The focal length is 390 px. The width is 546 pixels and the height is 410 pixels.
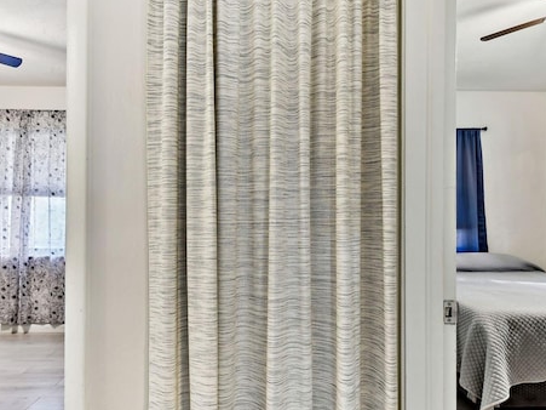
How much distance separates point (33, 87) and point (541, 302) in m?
4.94

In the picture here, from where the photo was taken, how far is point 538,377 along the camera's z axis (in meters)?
2.14

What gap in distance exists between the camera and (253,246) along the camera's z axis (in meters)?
1.11

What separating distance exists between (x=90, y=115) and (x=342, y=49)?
2.39 feet

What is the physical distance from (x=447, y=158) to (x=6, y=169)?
14.6ft

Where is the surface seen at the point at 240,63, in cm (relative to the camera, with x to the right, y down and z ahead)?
(-9, -39, 110)

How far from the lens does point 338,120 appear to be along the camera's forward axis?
3.59 ft

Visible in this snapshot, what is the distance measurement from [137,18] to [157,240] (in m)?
0.64

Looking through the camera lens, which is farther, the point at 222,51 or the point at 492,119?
the point at 492,119

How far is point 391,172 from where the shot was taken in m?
1.09

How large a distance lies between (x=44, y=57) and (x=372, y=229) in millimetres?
3476

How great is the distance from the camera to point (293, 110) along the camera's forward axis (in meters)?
1.11

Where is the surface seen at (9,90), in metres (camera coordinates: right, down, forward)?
(-2.85, -1.23, 4.15)

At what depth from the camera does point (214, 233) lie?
1049 mm

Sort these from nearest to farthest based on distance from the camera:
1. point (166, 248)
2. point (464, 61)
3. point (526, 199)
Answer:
1. point (166, 248)
2. point (464, 61)
3. point (526, 199)

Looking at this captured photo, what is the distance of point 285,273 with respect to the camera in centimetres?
108

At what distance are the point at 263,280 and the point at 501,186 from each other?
417cm

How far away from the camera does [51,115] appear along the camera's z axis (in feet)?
13.5

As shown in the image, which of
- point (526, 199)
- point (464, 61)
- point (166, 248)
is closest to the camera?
point (166, 248)

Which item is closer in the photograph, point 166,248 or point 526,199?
point 166,248

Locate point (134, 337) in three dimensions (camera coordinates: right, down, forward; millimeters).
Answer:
(-398, 382, 1102)

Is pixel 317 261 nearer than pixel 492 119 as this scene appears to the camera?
Yes

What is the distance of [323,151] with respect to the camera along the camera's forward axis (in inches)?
44.5
